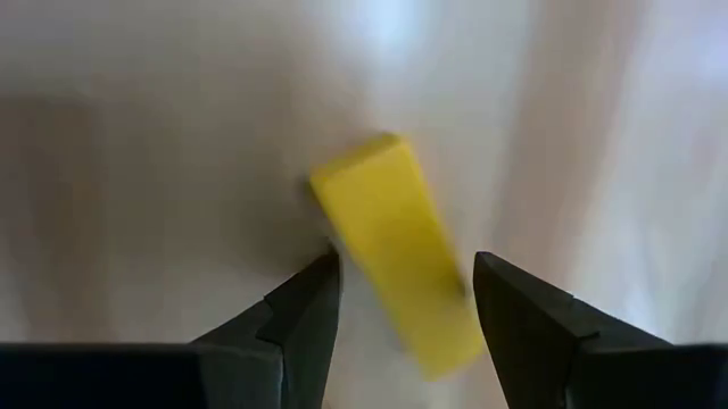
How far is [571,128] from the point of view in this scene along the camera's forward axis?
0.115 meters

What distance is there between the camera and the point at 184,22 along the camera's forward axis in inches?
3.11

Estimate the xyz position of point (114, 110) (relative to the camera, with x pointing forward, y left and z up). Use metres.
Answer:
(0.081, 0.056, 0.021)

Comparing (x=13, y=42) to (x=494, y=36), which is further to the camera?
(x=494, y=36)

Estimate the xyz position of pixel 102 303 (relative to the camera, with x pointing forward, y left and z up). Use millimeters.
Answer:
(95, 69, -25)

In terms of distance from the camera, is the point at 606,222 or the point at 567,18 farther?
the point at 606,222

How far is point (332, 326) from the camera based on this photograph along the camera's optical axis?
0.093 meters

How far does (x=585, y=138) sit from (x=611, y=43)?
1.11 inches

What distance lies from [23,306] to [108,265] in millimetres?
22

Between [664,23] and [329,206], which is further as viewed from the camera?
[664,23]

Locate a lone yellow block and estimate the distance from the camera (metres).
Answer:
[396, 264], 0.097 metres

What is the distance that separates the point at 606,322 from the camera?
0.065 meters

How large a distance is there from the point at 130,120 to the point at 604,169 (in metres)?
0.141

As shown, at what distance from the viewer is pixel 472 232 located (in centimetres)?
11.9

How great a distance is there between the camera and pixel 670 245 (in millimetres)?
148

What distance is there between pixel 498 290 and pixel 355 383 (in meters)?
0.069

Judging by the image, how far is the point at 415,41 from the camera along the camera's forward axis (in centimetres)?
9.3

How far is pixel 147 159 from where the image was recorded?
0.282 ft
